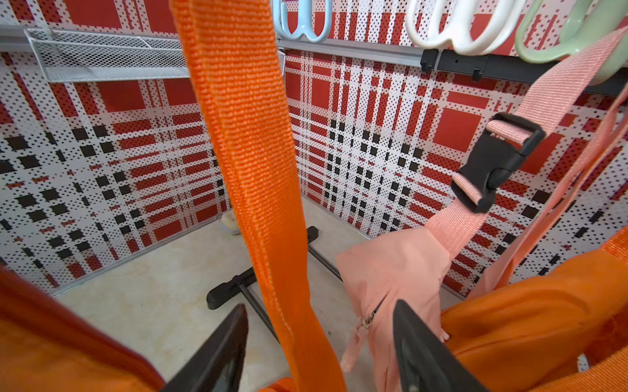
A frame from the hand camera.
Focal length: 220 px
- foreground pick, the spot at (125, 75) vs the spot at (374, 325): the spot at (374, 325)
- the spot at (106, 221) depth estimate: 21 inches
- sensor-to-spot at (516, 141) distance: 6 inches
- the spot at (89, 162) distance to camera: 18 inches
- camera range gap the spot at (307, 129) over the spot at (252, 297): 10 inches
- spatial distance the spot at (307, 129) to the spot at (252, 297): 19 inches
